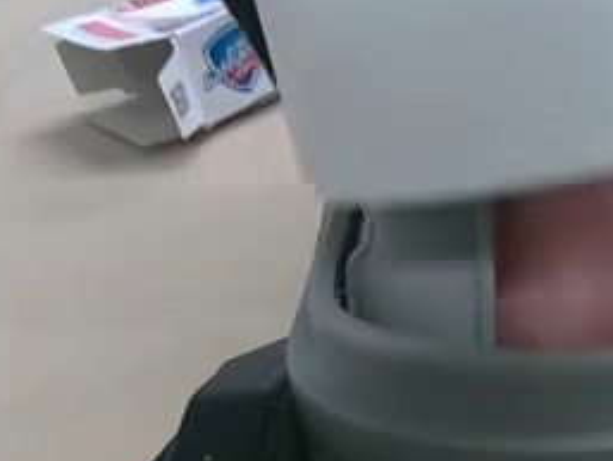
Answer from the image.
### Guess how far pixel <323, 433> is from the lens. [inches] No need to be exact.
3 in

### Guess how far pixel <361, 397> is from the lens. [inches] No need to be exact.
3 in

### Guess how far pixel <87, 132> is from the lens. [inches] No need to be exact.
14 in

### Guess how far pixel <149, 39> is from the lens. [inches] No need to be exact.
13 in

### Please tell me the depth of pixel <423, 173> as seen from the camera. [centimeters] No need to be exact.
6 cm

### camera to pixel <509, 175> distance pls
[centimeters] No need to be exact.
6 cm

